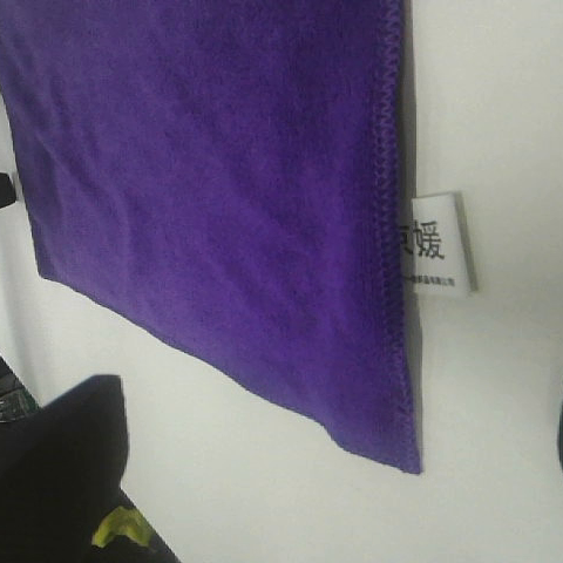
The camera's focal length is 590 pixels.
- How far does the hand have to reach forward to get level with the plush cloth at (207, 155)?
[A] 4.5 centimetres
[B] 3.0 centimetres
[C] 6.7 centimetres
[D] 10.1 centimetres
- [D]
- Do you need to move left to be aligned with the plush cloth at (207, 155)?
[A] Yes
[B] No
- [A]
